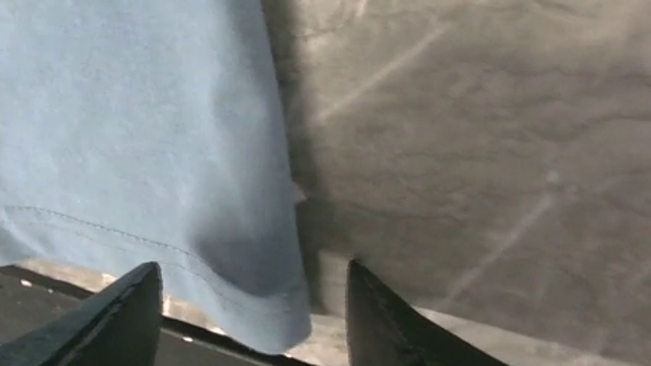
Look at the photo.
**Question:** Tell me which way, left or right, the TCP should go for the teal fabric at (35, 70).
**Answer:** left

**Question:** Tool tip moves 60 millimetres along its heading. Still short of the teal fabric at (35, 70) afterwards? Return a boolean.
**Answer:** false

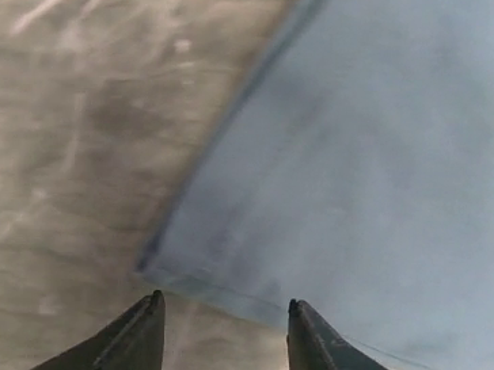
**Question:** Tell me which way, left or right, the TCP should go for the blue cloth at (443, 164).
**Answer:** right

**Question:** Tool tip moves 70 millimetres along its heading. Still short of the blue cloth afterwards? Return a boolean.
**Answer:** false

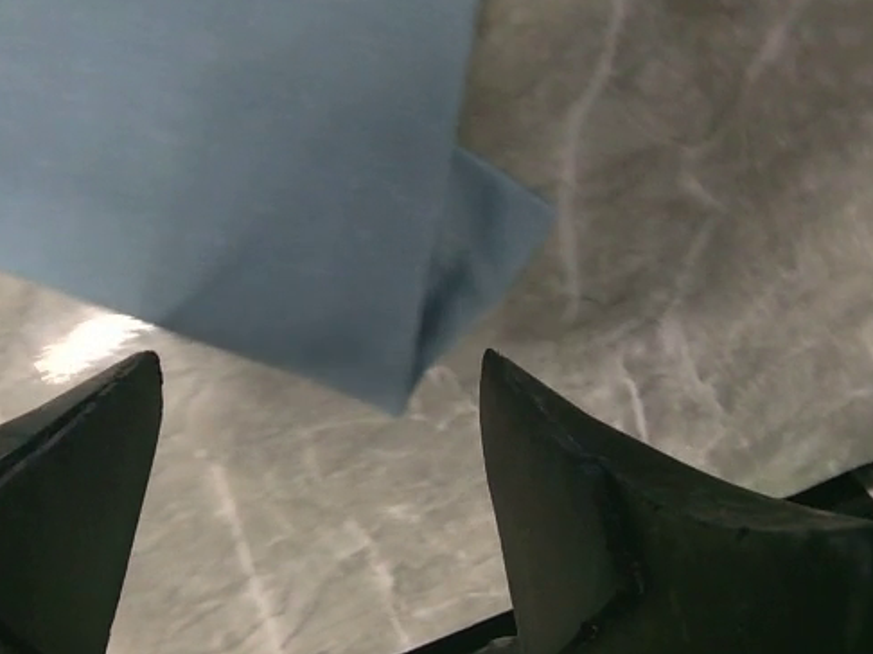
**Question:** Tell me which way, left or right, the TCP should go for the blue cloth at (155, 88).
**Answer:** left

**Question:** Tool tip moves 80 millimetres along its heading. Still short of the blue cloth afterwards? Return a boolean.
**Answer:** false

